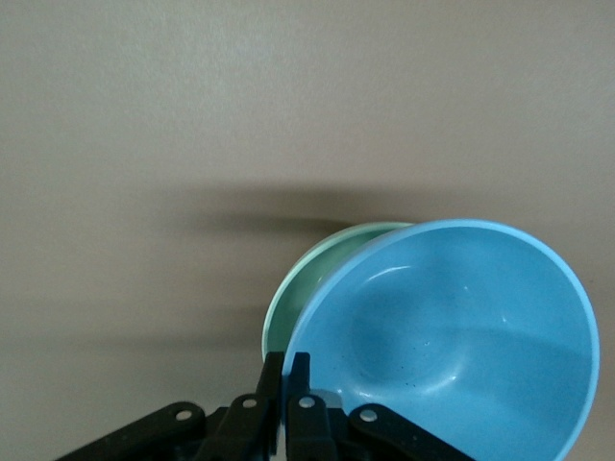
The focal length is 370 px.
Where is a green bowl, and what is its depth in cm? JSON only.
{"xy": [332, 250], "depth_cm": 19.7}
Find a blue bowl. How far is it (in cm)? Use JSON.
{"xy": [455, 324], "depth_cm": 18.9}
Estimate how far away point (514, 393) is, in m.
0.18
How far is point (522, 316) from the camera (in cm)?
17.0
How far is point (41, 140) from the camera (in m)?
0.21
